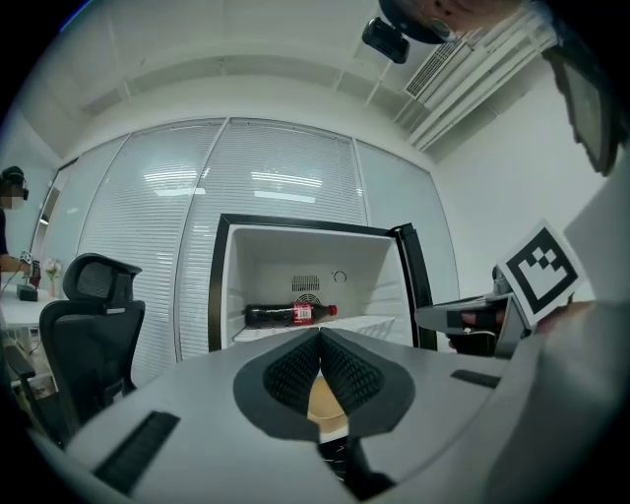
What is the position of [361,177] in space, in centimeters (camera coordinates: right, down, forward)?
(35.3, -58.0, 104.8)

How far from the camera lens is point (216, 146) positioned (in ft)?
2.65

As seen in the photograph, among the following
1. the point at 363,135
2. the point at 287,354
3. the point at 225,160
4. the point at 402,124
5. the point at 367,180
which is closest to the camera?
the point at 287,354

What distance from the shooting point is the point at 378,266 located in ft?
1.31

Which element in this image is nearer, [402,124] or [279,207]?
[279,207]

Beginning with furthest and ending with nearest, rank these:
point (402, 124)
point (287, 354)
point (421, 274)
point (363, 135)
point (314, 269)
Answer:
point (402, 124)
point (363, 135)
point (314, 269)
point (421, 274)
point (287, 354)

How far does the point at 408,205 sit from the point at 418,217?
146 millimetres

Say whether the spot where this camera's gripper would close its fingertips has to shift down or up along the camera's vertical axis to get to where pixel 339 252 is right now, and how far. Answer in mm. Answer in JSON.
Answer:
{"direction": "up", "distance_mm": 54}

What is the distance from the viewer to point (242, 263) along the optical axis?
310 mm

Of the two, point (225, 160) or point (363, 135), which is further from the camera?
point (363, 135)

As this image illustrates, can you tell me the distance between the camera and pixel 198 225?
68.2 centimetres

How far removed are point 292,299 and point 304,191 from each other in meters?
0.69

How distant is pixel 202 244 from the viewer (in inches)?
26.36

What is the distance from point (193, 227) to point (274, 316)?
2.357 ft

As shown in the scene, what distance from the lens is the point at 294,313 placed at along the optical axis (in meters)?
0.35

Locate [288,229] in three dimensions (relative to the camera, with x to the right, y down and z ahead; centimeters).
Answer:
(-5.2, -4.4, 28.0)

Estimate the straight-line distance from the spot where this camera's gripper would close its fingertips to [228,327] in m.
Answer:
0.19

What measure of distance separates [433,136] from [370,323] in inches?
85.63

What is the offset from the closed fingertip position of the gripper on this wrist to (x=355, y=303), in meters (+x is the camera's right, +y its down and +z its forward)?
(0.130, 0.123, 0.379)

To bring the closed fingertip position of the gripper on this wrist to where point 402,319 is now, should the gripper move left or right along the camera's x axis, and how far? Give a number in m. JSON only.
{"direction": "right", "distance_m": 0.196}

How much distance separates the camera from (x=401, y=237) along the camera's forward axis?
13.66 inches

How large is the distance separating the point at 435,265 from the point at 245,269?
1387mm

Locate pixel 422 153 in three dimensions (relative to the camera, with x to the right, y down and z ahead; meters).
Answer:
(1.430, -1.338, 1.515)

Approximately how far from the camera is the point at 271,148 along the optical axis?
91.3 cm

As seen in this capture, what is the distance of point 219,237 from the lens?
0.24 meters

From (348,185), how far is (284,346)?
3.581 ft

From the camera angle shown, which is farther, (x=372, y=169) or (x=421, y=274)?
(x=372, y=169)
